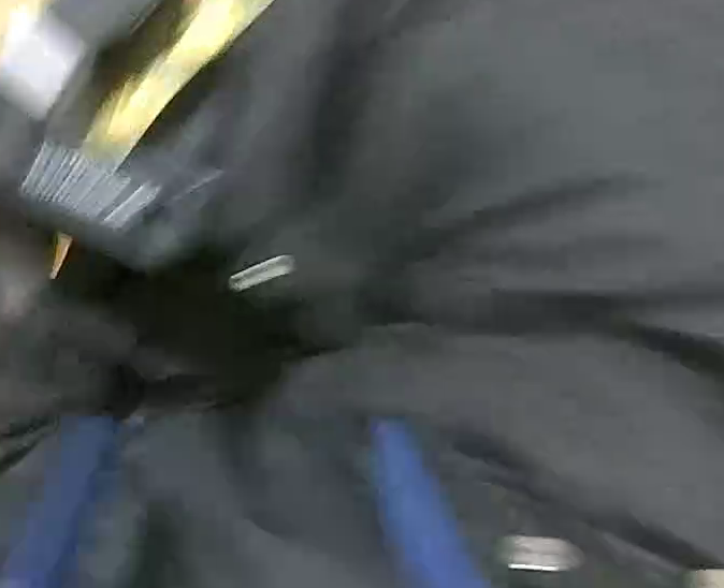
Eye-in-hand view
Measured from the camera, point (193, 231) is 14.4 centimeters away.
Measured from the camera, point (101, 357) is 15.9 centimeters away.
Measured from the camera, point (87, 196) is 13.6 centimeters away.
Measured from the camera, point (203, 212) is 14.6 centimeters away.
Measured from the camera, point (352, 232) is 15.9 centimeters away.
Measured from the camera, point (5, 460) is 15.5 centimeters away.
